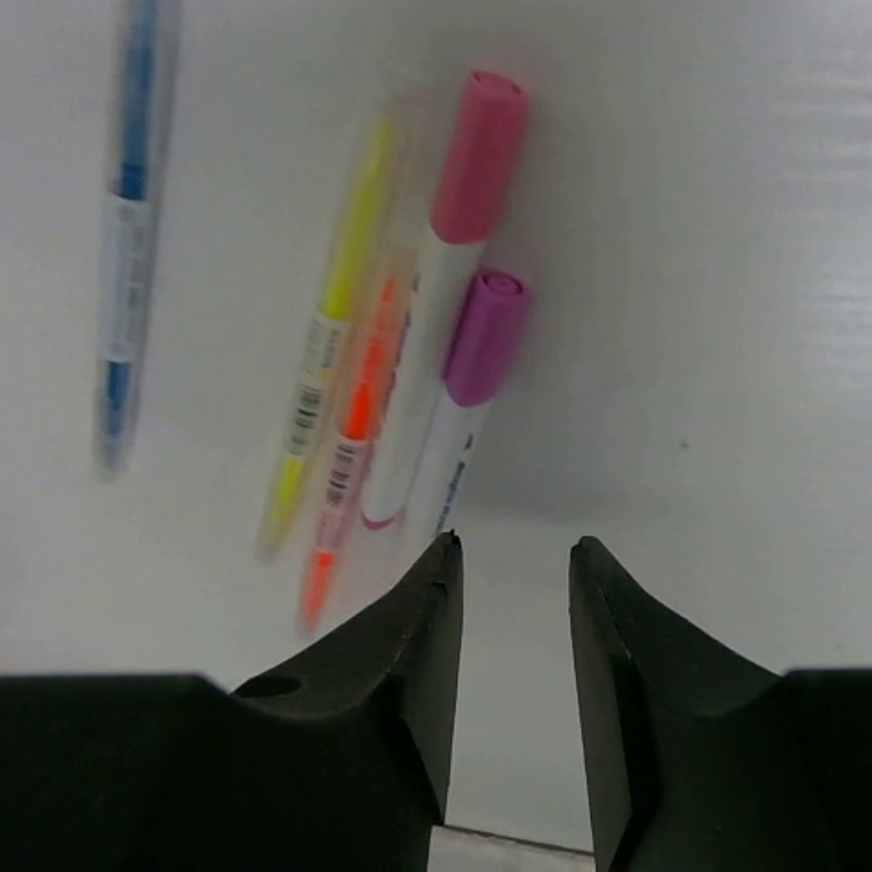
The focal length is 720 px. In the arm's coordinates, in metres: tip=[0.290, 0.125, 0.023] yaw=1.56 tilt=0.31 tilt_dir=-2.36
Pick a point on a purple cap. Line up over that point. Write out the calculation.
Purple cap: at (484, 336)
Spot straight below the gripper: (550, 441)
Error right in the image ≈ -0.014 m
Error up in the image ≈ 0.031 m
Image right, in the arm's axes = (cos(yaw), sin(yaw)) = (cos(1.56), sin(1.56)) = (0.011, 1.000)
Image up, in the arm's axes = (-sin(yaw), cos(yaw)) = (-1.000, 0.011)
Move = error right × image right + error up × image up = -0.014 × (0.011, 1.000) + 0.031 × (-1.000, 0.011) = (-0.031, -0.014) m
New position = tip + move = (0.290, 0.125) + (-0.031, -0.014) = (0.259, 0.111) m
Length of the move = √((-0.031)² + (-0.014)²) = 0.034 m
Lined up already (within 0.02 m)? 0.034 ≥ 0.02, so no
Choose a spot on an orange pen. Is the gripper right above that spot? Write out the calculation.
Orange pen: at (349, 455)
Spot straight below the gripper: (550, 441)
Error right in the image ≈ -0.054 m
Error up in the image ≈ -0.011 m
Image right, in the arm's axes = (cos(yaw), sin(yaw)) = (cos(1.56), sin(1.56)) = (0.011, 1.000)
Image up, in the arm's axes = (-sin(yaw), cos(yaw)) = (-1.000, 0.011)
Move = error right × image right + error up × image up = -0.054 × (0.011, 1.000) + (-0.011) × (-1.000, 0.011) = (0.010, -0.054) m
New position = tip + move = (0.290, 0.125) + (0.010, -0.054) = (0.300, 0.071) m
Length of the move = √(0.010² + (-0.054)²) = 0.055 m
Lined up (within 0.02 m)? 0.055 ≥ 0.02, so no
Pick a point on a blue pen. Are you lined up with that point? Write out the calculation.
Blue pen: at (126, 218)
Spot straight below the gripper: (550, 441)
Error right in the image ≈ -0.099 m
Error up in the image ≈ 0.051 m
Image right, in the arm's axes = (cos(yaw), sin(yaw)) = (cos(1.56), sin(1.56)) = (0.011, 1.000)
Image up, in the arm's axes = (-sin(yaw), cos(yaw)) = (-1.000, 0.011)
Move = error right × image right + error up × image up = -0.099 × (0.011, 1.000) + 0.051 × (-1.000, 0.011) = (-0.052, -0.098) m
New position = tip + move = (0.290, 0.125) + (-0.052, -0.098) = (0.238, 0.027) m
Length of the move = √((-0.052)² + (-0.098)²) = 0.111 m
Lined up (within 0.02 m)? 0.111 ≥ 0.02, so no
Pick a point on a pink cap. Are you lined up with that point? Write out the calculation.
Pink cap: at (476, 155)
Spot straight below the gripper: (550, 441)
Error right in the image ≈ -0.015 m
Error up in the image ≈ 0.069 m
Image right, in the arm's axes = (cos(yaw), sin(yaw)) = (cos(1.56), sin(1.56)) = (0.011, 1.000)
Image up, in the arm's axes = (-sin(yaw), cos(yaw)) = (-1.000, 0.011)
Move = error right × image right + error up × image up = -0.015 × (0.011, 1.000) + 0.069 × (-1.000, 0.011) = (-0.069, -0.014) m
New position = tip + move = (0.290, 0.125) + (-0.069, -0.014) = (0.221, 0.111) m
Length of the move = √((-0.069)² + (-0.014)²) = 0.070 m
Lined up (within 0.02 m)? 0.070 ≥ 0.02, so no
